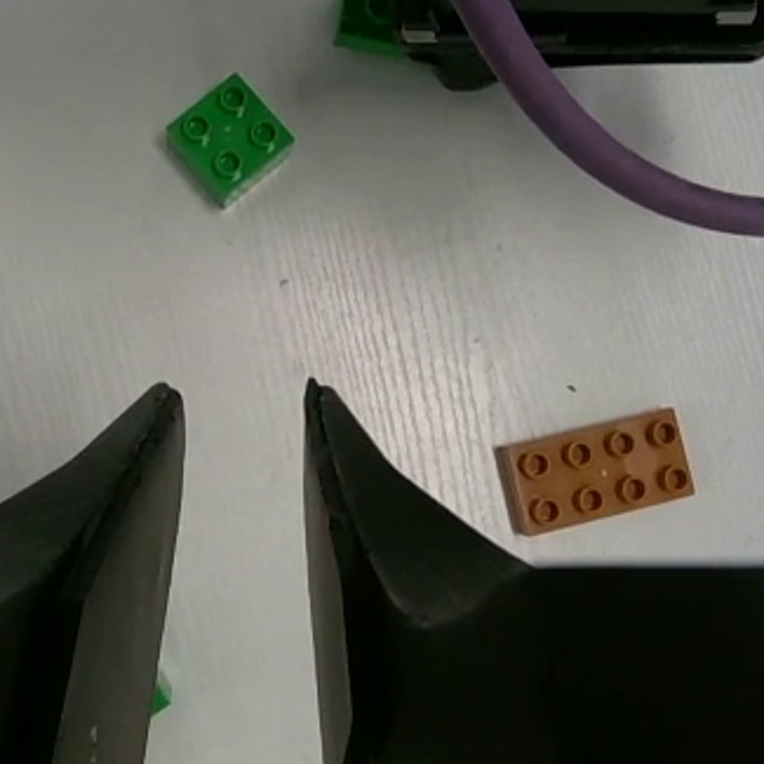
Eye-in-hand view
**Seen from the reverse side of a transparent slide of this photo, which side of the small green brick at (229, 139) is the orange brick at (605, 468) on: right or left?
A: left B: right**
A

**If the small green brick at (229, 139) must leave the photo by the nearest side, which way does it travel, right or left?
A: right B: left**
B

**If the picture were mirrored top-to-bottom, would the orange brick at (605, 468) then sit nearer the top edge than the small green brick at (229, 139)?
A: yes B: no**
A

